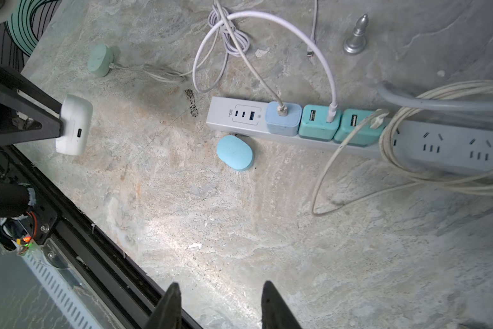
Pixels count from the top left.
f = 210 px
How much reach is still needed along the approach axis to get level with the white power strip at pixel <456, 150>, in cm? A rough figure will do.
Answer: 17
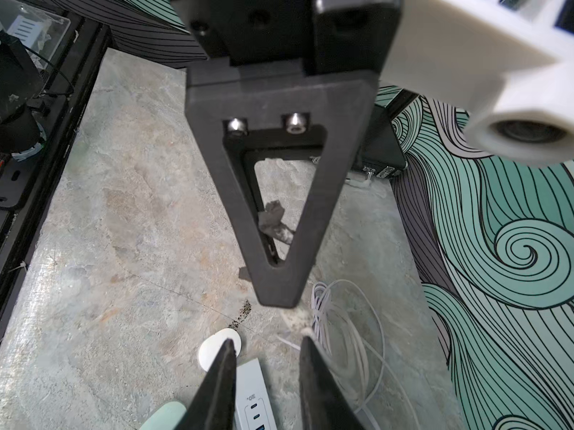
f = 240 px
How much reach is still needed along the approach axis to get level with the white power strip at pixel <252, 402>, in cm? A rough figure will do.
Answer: 11
